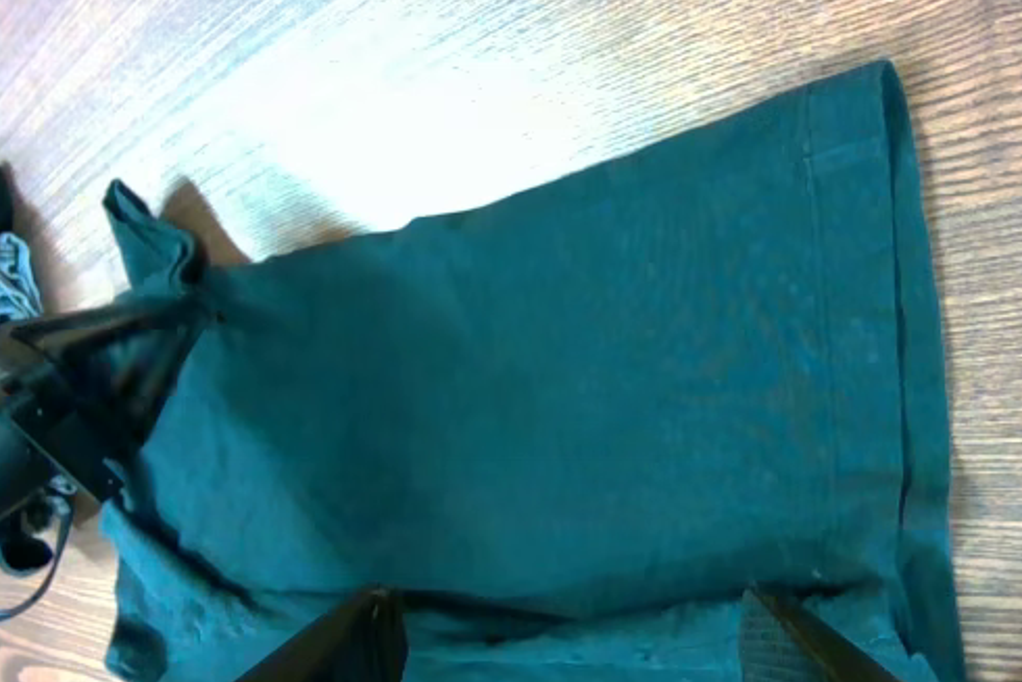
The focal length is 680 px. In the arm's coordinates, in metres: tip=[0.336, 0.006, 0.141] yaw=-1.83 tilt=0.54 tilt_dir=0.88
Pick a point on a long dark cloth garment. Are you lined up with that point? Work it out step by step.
Long dark cloth garment: at (557, 409)
Spot straight below the gripper: (791, 391)
Gap right in the image ≈ -0.092 m
Gap up in the image ≈ -0.020 m
Image right, in the arm's axes = (cos(yaw), sin(yaw)) = (cos(-1.83), sin(-1.83)) = (-0.256, -0.967)
Image up, in the arm's axes = (-sin(yaw), cos(yaw)) = (0.967, -0.256)
Move = gap right × image right + gap up × image up = -0.092 × (-0.256, -0.967) + (-0.020) × (0.967, -0.256) = (0.004, 0.094) m
Goal = tip + move = (0.336, 0.006) + (0.004, 0.094) = (0.340, 0.100) m
Length of the move = √(0.004² + 0.094²) = 0.094 m
Lined up (within 0.02 m)? 0.094 ≥ 0.02, so no
